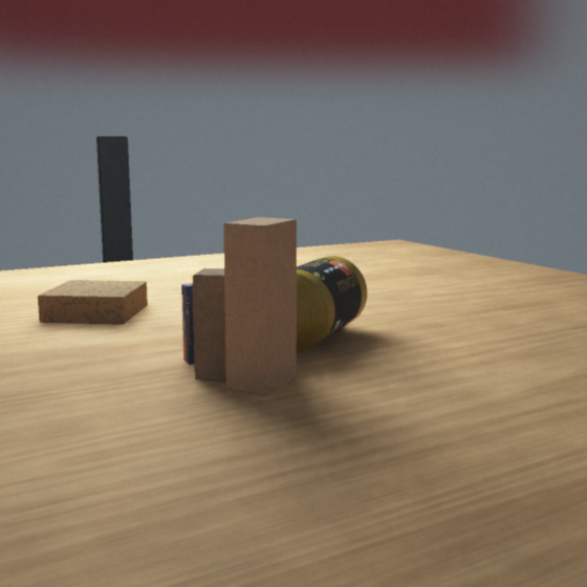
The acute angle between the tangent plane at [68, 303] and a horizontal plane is 90°.
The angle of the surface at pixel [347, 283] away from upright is 30°.
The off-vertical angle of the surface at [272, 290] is 0°.
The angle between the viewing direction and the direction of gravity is 78°.
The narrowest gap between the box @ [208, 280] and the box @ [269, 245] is 0.007 m.
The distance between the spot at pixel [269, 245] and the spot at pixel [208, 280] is 0.056 m.
